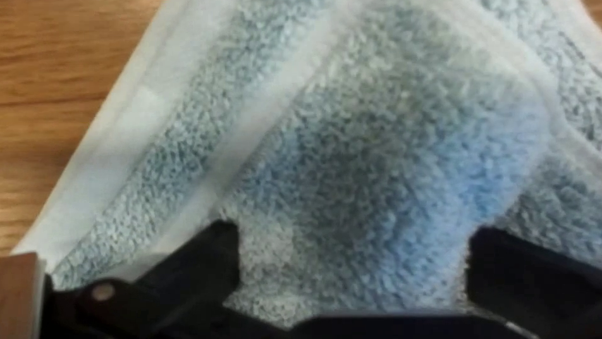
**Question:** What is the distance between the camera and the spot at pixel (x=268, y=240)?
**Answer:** The spot at pixel (x=268, y=240) sits about 5.5 in away.

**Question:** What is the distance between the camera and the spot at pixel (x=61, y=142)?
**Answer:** The spot at pixel (x=61, y=142) sits about 5.4 in away.

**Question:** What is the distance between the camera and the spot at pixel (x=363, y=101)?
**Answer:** The spot at pixel (x=363, y=101) sits about 5.0 in away.

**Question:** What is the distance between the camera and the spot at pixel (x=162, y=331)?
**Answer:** The spot at pixel (x=162, y=331) sits about 3.2 in away.

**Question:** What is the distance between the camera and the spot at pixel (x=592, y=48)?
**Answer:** The spot at pixel (x=592, y=48) sits about 4.9 in away.

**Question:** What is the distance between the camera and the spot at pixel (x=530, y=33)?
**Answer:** The spot at pixel (x=530, y=33) sits about 4.9 in away.

